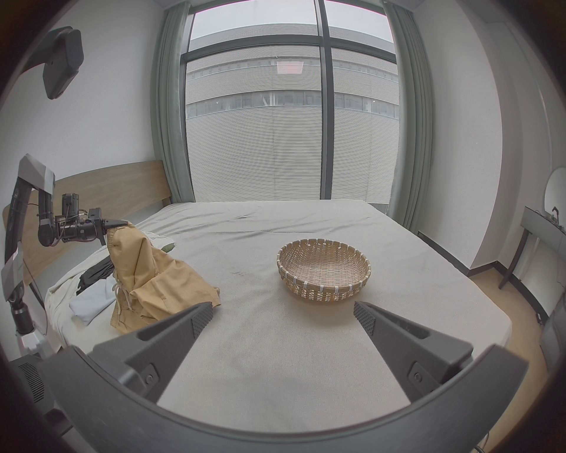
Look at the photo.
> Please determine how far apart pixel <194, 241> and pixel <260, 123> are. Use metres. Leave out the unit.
1.20
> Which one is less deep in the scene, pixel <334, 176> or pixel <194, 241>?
pixel <194, 241>
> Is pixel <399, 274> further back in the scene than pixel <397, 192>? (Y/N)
N
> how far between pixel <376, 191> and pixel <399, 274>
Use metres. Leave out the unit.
1.19
